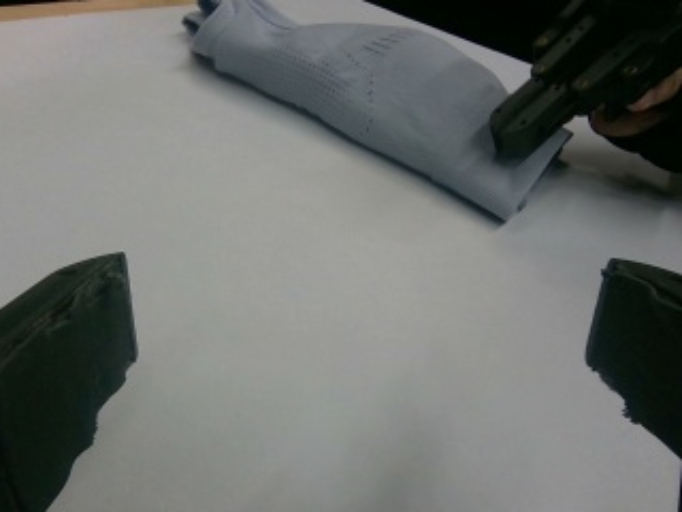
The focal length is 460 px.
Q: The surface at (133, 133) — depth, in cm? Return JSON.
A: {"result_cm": 27.0}
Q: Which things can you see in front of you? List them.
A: Folded fabric, white surface, black gripper-like tool, my gripper fingers
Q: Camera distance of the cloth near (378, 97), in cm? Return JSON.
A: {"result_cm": 29.9}
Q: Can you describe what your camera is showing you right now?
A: I see a white work surface with a folded light blue-grey piece of fabric lying near the far side, dotted with small perforations. A dark gripper-like tool reaches in from the upper right and touches the fabric. My own two dark, worn gripper fingers are at the left and right edges of the view, with nothing between them.
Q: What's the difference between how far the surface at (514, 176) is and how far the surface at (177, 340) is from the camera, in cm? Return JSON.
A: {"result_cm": 11.0}
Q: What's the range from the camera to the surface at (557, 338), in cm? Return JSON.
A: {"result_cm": 21.6}
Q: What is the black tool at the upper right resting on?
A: The folded blue-grey fabric
